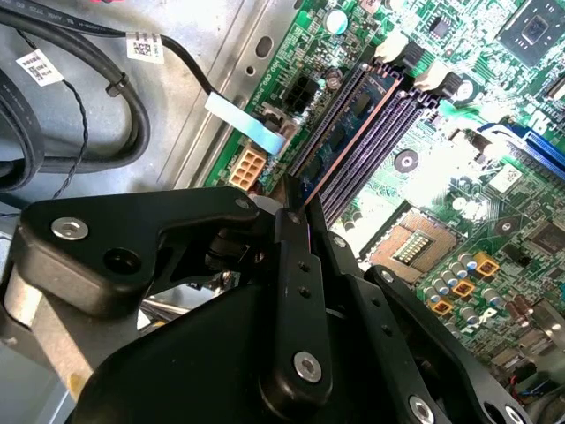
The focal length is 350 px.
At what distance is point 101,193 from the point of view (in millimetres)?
189

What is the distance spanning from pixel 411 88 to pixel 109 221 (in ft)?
0.401

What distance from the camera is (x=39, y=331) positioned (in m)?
0.067

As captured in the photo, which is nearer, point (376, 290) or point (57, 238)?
point (57, 238)

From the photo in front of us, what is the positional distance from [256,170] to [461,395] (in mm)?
114

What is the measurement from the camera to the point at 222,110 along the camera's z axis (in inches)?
5.59

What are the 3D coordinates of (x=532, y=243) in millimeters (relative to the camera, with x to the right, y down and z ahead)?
(145, 18, 199)

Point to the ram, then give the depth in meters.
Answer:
(349, 132), 0.153 meters

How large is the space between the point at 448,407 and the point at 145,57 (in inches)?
6.08

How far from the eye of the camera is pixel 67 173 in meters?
0.170

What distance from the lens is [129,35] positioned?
0.440 feet

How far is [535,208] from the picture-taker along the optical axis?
188 mm

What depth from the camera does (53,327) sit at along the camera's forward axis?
0.064 meters

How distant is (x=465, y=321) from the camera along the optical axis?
0.757 ft

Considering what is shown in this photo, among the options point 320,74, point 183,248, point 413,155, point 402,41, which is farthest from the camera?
point 413,155

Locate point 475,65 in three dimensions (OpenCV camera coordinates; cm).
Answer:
(8.4, -6.3, 15.0)

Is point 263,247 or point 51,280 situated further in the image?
point 263,247

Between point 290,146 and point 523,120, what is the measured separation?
0.363 feet
